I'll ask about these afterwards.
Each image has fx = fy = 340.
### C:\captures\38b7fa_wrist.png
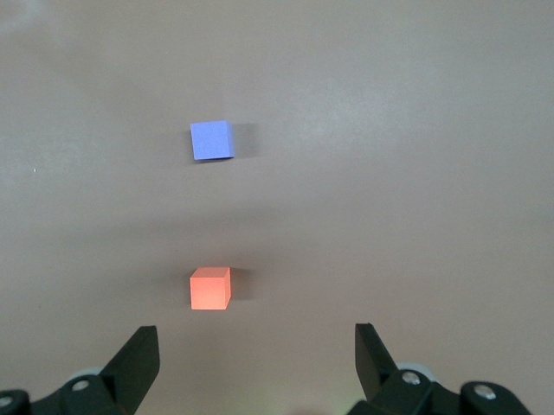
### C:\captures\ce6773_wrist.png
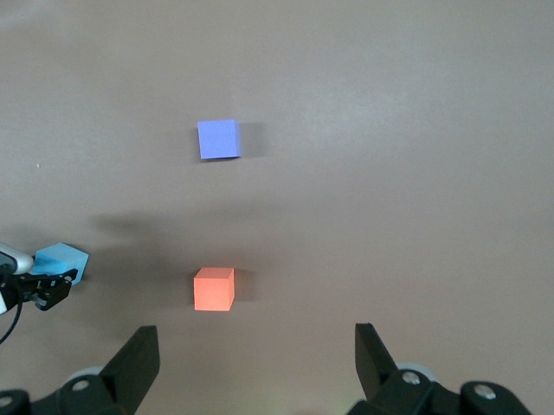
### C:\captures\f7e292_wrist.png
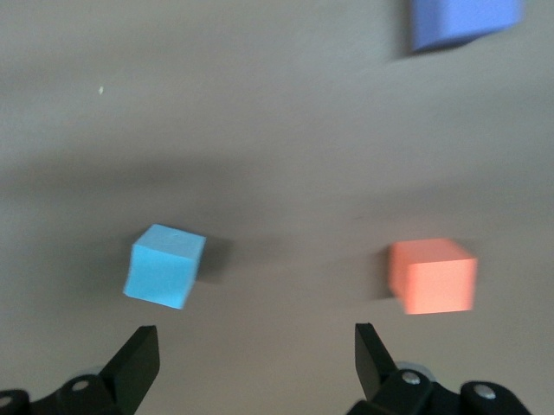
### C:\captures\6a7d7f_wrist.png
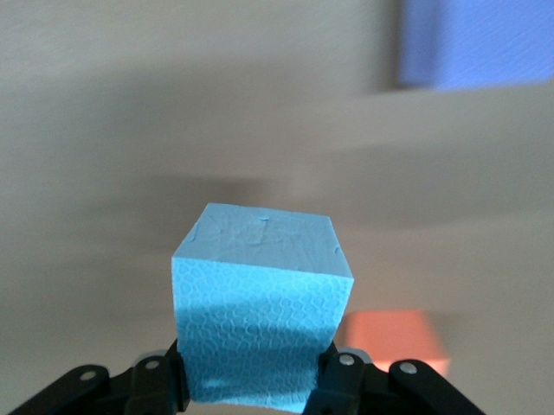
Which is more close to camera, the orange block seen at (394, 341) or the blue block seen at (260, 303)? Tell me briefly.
The blue block is closer to the camera.
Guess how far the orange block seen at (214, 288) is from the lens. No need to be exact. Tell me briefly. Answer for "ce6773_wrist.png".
Maybe 581mm.
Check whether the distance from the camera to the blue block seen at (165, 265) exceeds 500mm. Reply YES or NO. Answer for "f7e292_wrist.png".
NO
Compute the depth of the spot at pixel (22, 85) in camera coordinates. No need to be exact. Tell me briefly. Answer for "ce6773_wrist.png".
593mm from the camera.
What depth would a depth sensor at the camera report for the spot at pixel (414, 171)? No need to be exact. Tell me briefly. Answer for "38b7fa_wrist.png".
Estimated at 612mm.
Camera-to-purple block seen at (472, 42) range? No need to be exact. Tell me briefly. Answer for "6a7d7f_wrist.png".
Maybe 158mm.
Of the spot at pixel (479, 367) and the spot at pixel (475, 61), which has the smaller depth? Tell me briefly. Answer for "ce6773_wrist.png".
The spot at pixel (475, 61) sits closer.
